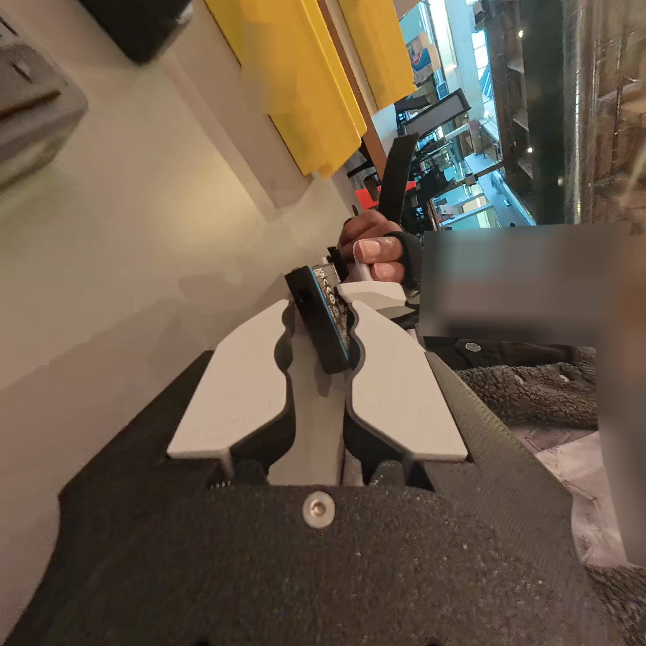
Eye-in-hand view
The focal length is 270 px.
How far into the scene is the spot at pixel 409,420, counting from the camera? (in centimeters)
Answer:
7.0 centimeters
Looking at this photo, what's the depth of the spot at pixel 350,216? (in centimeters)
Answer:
59.3 centimeters
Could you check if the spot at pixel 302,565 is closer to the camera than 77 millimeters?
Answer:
Yes
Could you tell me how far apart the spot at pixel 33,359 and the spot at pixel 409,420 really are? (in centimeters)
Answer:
16.2 centimeters
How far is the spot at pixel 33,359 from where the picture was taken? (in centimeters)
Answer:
12.3 centimeters
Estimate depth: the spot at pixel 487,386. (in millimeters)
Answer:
302 millimeters
